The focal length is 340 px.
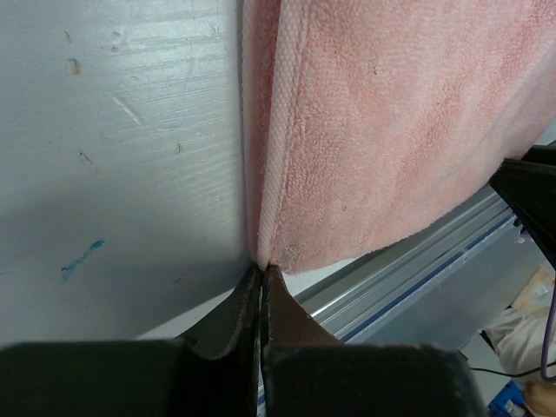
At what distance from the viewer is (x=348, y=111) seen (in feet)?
0.36

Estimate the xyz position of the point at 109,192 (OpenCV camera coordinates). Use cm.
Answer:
(-4.6, -0.5, 9.0)

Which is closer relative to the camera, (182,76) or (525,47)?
(182,76)

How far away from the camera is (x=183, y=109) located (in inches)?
3.51

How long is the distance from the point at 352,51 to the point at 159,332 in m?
0.12

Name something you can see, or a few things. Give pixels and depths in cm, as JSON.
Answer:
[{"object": "towel", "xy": [392, 130], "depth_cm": 13.1}]

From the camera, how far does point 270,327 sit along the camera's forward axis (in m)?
0.08

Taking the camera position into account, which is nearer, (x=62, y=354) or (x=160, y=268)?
(x=62, y=354)

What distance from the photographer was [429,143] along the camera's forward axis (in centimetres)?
15.2

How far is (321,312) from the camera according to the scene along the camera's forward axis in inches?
8.21

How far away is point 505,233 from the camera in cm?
38.0

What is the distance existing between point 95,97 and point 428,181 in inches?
6.16

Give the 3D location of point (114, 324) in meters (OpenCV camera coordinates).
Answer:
(-0.059, 0.039, 0.116)

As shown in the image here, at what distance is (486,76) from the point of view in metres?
0.14

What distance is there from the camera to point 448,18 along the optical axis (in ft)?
0.36

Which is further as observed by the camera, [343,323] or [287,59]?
[343,323]

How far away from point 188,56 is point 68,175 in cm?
4.1
